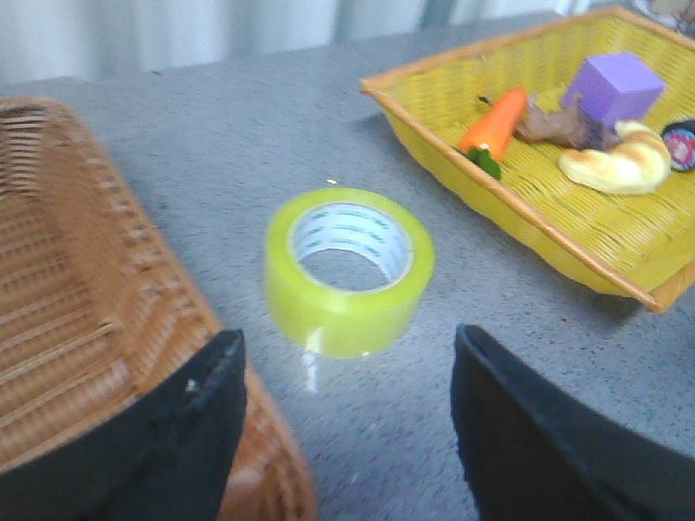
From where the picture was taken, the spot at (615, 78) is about 51.5 centimeters away.
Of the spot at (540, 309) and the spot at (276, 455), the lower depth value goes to the spot at (276, 455).
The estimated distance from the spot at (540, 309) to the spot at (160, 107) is 36.1 centimeters.
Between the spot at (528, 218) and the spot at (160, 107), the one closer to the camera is the spot at (528, 218).
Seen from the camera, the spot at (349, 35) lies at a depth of 65.9 centimeters.
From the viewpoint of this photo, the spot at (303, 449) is 29.6 centimeters away.
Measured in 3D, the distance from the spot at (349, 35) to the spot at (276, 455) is 55.2 centimeters.
